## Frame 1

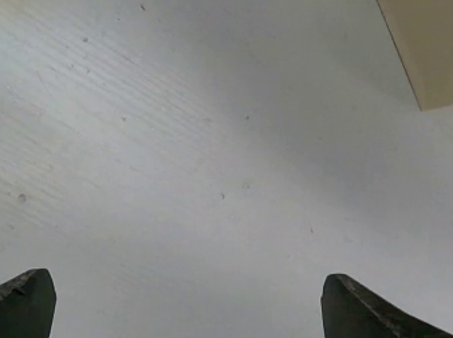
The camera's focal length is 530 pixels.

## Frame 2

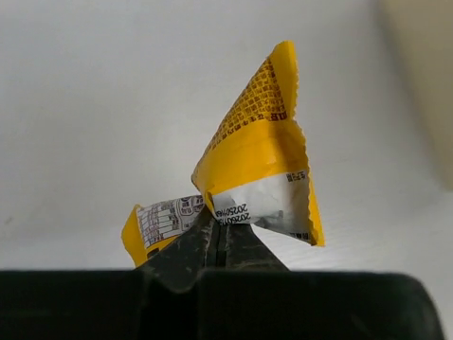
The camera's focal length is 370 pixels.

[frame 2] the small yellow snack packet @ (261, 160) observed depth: 112 millimetres
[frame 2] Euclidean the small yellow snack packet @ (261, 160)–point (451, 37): 272 millimetres
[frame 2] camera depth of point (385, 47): 370 millimetres
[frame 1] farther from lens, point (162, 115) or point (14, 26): Point (162, 115)
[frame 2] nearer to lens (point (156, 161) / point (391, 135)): Point (156, 161)
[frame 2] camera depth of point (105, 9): 306 millimetres
